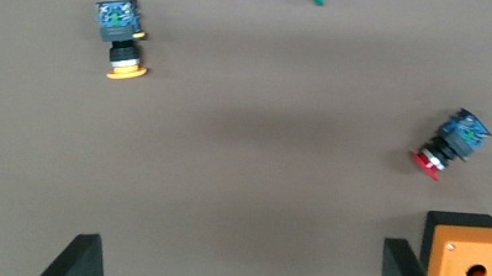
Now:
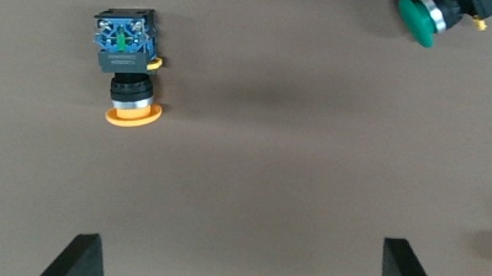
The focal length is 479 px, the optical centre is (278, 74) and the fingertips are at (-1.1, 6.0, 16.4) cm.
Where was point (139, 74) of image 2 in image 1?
[128, 41]
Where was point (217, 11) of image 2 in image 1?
out of view
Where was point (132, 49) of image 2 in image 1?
[122, 23]
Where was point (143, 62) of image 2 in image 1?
[131, 32]
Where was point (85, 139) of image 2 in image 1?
[92, 97]
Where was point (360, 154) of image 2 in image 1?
[293, 94]
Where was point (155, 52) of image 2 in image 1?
[139, 27]
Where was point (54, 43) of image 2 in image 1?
[69, 29]
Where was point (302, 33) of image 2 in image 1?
[239, 6]
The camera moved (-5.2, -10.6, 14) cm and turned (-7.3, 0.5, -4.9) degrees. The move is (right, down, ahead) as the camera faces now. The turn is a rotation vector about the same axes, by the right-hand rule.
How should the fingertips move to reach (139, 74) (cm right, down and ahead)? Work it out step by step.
Match in image 1: (128, 41)
Lens distortion: small
With the camera's turn undone = (128, 41) rotated by (7.3, -0.5, 4.9) degrees = (127, -35)
Parallax in y = -35 - 74 = -109 px
Pixels from centre = -35 - 74 = -109 px
Depth = (focal length * move down - pixels from centre * move ahead) / parallax = (479 * (-10.6) - (-109) * 14) / (-109) = (-5077.4 - (-1526)) / (-109) = -3551.4 / (-109) = 32.6 cm
Right of the camera = (x - centre x) * depth / focal length = (139 - 278) * 32.6 / 479 = -9.5 cm
Down from the camera = (y - centre y) * depth / focal length = (74 - 74) * 32.6 / 479 = 0.0 cm
Offset = (right, down, depth) - fingertips = (-9.5, 0.0, 32.6) - (-1.1, 6.0, 16.4) = (-8.4, -6.0, 16.2) cm
If I closed now, would that point be between the fingertips? no
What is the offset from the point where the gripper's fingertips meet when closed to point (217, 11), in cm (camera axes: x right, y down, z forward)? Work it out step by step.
Match in image 1: out of view, so can't triangulate
Depth: about 33.6 cm
Right of the camera = (x - centre x) * depth / focal length = (217 - 278) * 33.6 / 479 = -4.3 cm
Down from the camera = (y - centre y) * depth / focal length = (11 - 74) * 33.6 / 479 = -4.4 cm
Offset = (right, down, depth) - fingertips = (-4.3, -4.4, 33.6) - (-1.1, 6.0, 16.4) = (-3.2, -10.4, 17.2) cm
If I closed now, would that point be between the fingertips? no
